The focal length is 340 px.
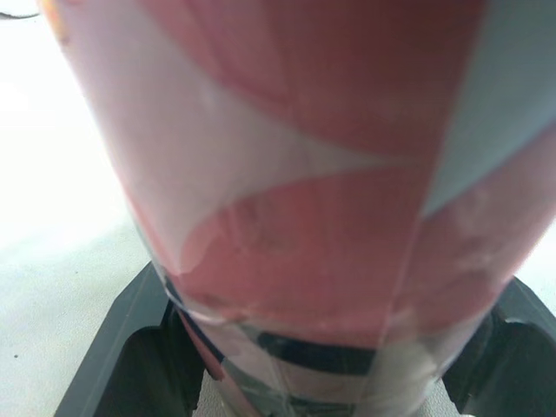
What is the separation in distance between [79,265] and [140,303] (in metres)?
0.063

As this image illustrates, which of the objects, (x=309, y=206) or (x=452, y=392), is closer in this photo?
(x=309, y=206)

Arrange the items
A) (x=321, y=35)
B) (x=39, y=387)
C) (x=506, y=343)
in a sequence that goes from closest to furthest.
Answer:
1. (x=321, y=35)
2. (x=506, y=343)
3. (x=39, y=387)

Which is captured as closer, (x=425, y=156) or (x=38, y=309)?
(x=425, y=156)

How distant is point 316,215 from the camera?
4.9 cm

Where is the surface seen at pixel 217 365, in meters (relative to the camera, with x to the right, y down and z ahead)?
(-0.011, 0.029, 0.064)

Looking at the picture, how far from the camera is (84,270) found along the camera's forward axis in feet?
0.367

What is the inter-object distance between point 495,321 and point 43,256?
0.430 ft

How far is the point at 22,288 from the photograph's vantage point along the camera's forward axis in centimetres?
10.7

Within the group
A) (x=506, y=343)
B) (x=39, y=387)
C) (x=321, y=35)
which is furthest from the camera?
(x=39, y=387)

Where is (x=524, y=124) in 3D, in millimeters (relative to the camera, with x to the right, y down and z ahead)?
(38, -13, 53)

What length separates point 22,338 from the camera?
96 millimetres

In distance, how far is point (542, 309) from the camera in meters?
0.062

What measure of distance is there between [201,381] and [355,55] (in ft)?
0.243

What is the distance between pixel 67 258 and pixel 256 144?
10.0 cm

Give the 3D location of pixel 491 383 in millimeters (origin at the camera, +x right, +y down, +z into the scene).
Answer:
(40, 33, 64)

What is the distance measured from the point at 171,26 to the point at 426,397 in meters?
0.084

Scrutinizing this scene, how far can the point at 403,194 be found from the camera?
0.049 m

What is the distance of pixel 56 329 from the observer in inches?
3.84

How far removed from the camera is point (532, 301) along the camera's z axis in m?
0.063

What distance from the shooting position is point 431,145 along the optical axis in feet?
0.156

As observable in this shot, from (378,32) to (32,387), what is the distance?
0.111 meters

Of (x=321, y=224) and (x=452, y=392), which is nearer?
(x=321, y=224)
